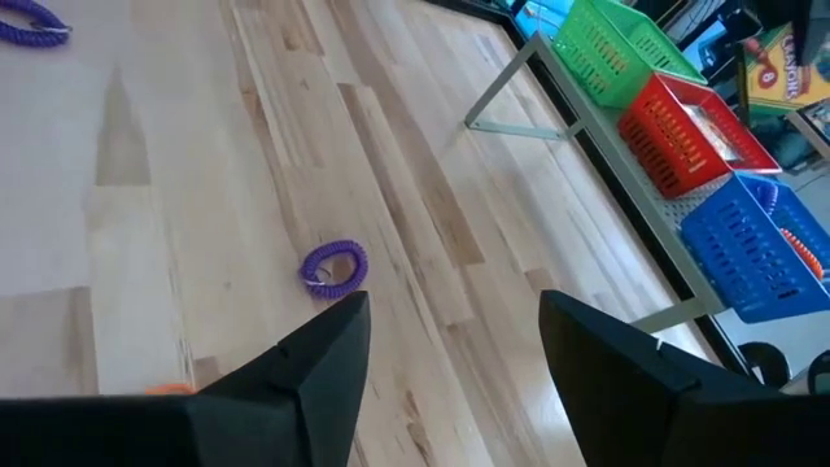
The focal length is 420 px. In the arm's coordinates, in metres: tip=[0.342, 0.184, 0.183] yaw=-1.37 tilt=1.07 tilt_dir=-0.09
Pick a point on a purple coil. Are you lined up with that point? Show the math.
Purple coil: at (324, 291)
Spot straight below the gripper: (293, 435)
Offset right in the image ≈ 0.004 m
Offset up in the image ≈ 0.096 m
Image right, in the arm's axes = (cos(yaw), sin(yaw)) = (cos(-1.37), sin(-1.37)) = (0.199, -0.980)
Image up, in the arm's axes = (-sin(yaw), cos(yaw)) = (0.980, 0.199)
Move = offset right · image right + offset up · image up = 0.004 · (0.199, -0.980) + 0.096 · (0.980, 0.199) = (0.095, 0.015) m
Goal = tip + move = (0.342, 0.184) + (0.095, 0.015) = (0.437, 0.199) m
Distance to move = √(0.095² + 0.015²) = 0.096 m
Lined up (within 0.02 m)? 0.096 ≥ 0.02, so no
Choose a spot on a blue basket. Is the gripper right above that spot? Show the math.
Blue basket: at (765, 283)
Spot straight below the gripper: (293, 435)
Offset right in the image ≈ 0.279 m
Offset up in the image ≈ 0.095 m
Image right, in the arm's axes = (cos(yaw), sin(yaw)) = (cos(-1.37), sin(-1.37)) = (0.199, -0.980)
Image up, in the arm's axes = (-sin(yaw), cos(yaw)) = (0.980, 0.199)
Move = offset right · image right + offset up · image up = 0.279 · (0.199, -0.980) + 0.095 · (0.980, 0.199) = (0.149, -0.255) m
Goal = tip + move = (0.342, 0.184) + (0.149, -0.255) = (0.491, -0.071) m
Distance to move = √(0.149² + (-0.255)²) = 0.295 m
Lined up (within 0.02 m)? 0.295 ≥ 0.02, so no
